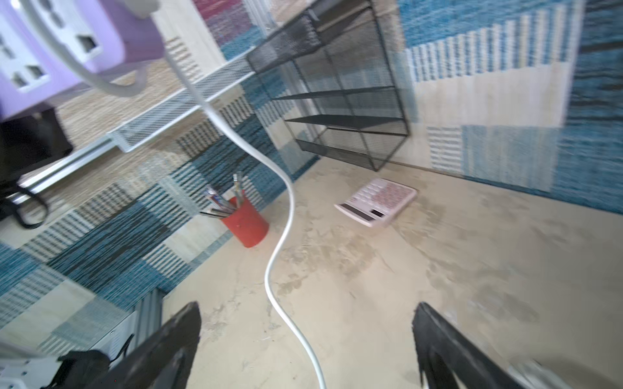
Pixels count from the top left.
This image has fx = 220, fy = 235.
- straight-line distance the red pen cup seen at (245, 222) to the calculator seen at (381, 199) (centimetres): 35.2
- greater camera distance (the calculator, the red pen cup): red pen cup
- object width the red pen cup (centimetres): 11.1
